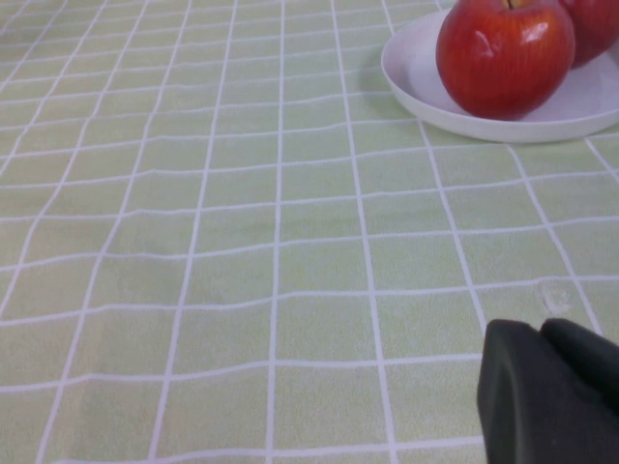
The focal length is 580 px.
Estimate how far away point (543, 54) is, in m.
0.33
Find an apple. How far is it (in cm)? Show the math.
Location: (506, 52)
Edge pixels: (436, 59), (573, 59)
Size in pixels = 573 - 436 = 137 px
Actual size ≈ 7.8 cm
Depth = focal length × actual size / size in pixels = 580 × 7.8 / 137 = 33.0 cm
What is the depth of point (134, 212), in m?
0.34
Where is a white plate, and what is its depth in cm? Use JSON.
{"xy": [583, 106], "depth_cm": 37.7}
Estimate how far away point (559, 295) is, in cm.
26.9
